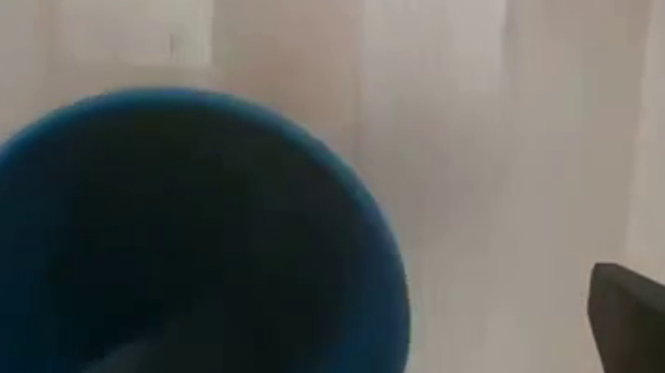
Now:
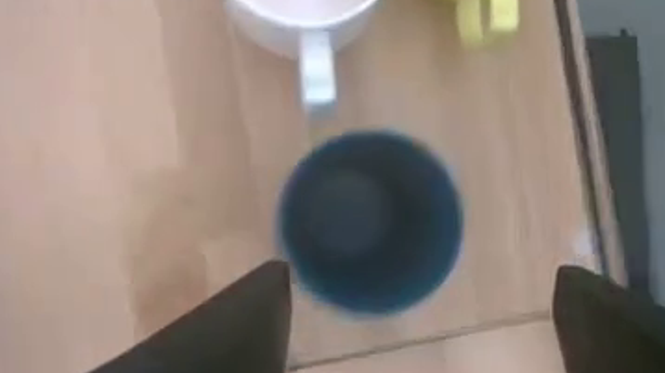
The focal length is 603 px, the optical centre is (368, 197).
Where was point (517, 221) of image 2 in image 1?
out of view
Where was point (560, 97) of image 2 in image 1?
out of view
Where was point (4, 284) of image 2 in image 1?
out of view
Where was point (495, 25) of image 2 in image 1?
out of view
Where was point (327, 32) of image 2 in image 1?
out of view
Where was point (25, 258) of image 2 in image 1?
out of view
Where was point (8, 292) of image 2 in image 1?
out of view
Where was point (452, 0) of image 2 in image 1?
out of view
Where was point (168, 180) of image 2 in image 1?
out of view
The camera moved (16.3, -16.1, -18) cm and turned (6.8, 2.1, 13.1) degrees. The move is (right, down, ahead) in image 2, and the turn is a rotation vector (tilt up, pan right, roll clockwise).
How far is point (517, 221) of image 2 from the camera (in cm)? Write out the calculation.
Same point in image 1: out of view, so can't triangulate
Estimated depth ≈ 35.9 cm
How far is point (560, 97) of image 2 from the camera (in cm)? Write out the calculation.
Same point in image 1: out of view, so can't triangulate
Estimated depth ≈ 36.3 cm
